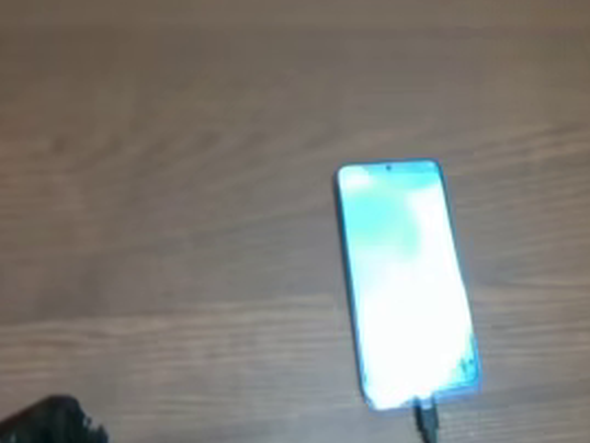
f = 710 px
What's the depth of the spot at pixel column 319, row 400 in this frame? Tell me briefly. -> The depth of the spot at pixel column 319, row 400 is 44.5 centimeters.
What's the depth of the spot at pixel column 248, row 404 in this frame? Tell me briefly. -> The depth of the spot at pixel column 248, row 404 is 44.3 centimeters.
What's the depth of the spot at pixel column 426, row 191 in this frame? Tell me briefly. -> The depth of the spot at pixel column 426, row 191 is 48.7 centimeters.
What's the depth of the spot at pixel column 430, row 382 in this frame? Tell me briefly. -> The depth of the spot at pixel column 430, row 382 is 44.2 centimeters.
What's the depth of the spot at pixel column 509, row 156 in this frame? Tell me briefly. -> The depth of the spot at pixel column 509, row 156 is 51.1 centimeters.
